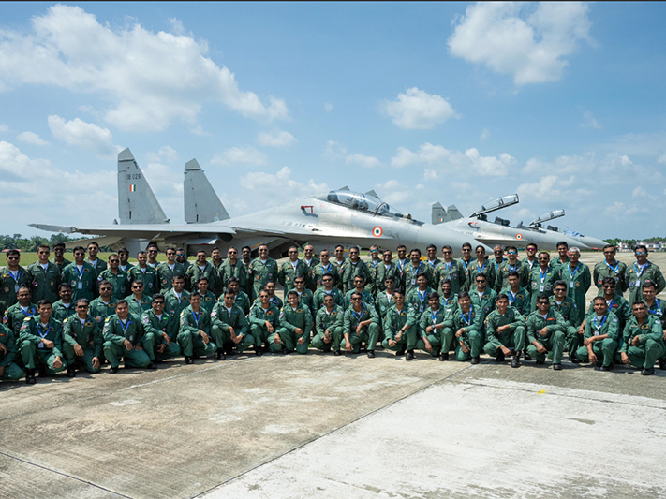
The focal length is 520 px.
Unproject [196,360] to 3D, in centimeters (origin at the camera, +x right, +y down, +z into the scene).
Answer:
(-189, 154, 717)

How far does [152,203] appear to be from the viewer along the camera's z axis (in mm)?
19850

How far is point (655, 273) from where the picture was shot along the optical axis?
23.6ft

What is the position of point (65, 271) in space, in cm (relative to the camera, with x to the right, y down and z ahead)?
(-395, 32, 760)

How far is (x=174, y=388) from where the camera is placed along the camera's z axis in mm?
5584

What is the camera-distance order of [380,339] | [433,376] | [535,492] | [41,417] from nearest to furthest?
[535,492] → [41,417] → [433,376] → [380,339]

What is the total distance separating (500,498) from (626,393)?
292cm

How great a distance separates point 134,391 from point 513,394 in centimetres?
390

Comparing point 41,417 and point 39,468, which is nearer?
point 39,468

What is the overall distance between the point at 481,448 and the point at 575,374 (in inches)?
112

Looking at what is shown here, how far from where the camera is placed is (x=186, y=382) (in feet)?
19.4

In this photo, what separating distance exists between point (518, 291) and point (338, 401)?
3.62 metres

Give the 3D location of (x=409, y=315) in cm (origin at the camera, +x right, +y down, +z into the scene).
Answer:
(107, 93, 733)

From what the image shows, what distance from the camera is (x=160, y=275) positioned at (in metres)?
8.67

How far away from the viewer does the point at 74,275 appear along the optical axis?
301 inches

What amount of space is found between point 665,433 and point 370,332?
12.5ft

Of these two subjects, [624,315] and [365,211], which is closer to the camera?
[624,315]

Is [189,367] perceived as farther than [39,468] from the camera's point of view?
Yes

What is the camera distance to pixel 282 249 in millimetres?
15244

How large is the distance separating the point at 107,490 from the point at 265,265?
6.00 meters

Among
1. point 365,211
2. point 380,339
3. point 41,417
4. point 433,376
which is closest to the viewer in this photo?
point 41,417

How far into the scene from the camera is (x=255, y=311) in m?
7.80

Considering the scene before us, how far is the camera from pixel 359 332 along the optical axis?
7.46 meters
